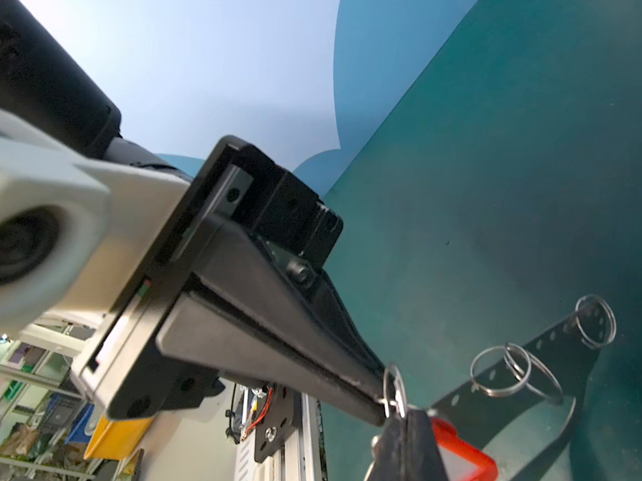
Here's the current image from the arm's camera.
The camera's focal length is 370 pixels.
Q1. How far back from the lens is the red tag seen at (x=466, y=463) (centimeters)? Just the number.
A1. 8.6

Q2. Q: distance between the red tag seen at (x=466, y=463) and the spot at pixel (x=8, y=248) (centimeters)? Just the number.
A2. 10.5

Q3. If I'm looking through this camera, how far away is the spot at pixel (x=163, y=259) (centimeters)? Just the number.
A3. 15.0

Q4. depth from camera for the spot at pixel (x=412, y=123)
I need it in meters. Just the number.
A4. 0.534

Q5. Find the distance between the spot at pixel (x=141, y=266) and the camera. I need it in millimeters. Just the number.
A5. 149

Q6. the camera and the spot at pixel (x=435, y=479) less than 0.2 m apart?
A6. Yes.

